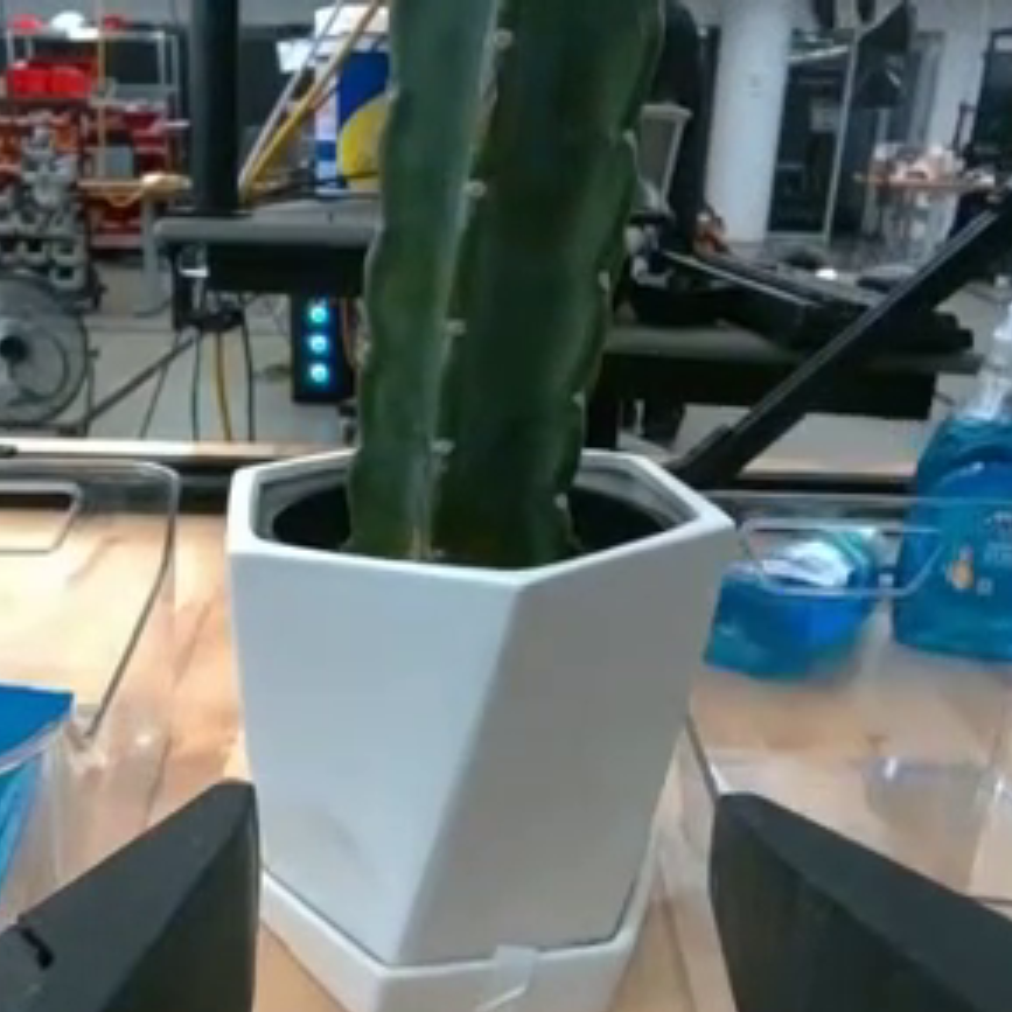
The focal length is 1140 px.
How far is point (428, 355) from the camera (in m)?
0.272
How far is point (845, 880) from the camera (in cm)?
8.5
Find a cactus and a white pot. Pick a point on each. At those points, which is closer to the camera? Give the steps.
Cactus: pixel (520, 71), depth ≈ 24.3 cm
White pot: pixel (467, 695), depth ≈ 27.6 cm
Comparison: 24.3 < 27.6
Closer: cactus
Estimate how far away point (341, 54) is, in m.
1.123
